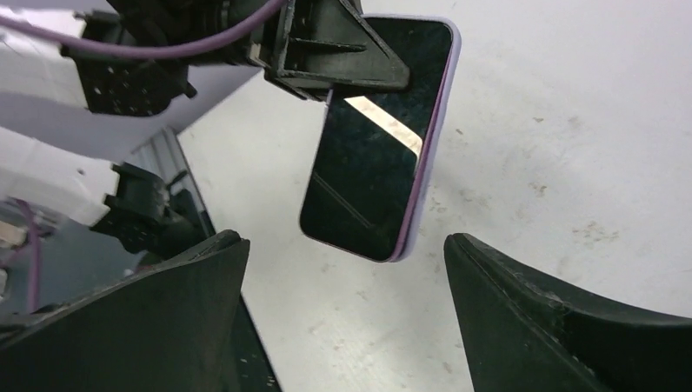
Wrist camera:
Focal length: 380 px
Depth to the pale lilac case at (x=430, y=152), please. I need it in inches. 8.4
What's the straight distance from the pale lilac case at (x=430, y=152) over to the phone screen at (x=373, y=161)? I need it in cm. 3.4
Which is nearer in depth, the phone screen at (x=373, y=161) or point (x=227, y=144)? phone screen at (x=373, y=161)
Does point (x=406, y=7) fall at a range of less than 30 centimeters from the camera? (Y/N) N
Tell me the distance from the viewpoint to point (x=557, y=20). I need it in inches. 19.9
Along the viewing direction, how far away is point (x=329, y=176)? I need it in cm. 24.0
